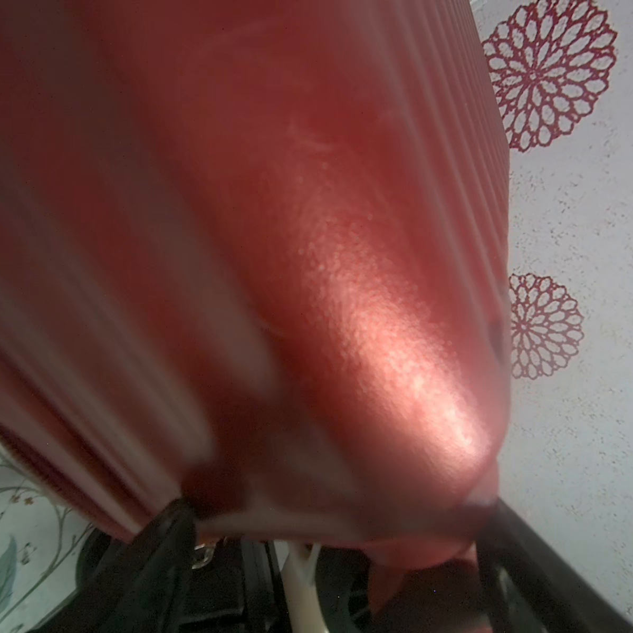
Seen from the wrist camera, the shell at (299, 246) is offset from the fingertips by 0.7 cm left.
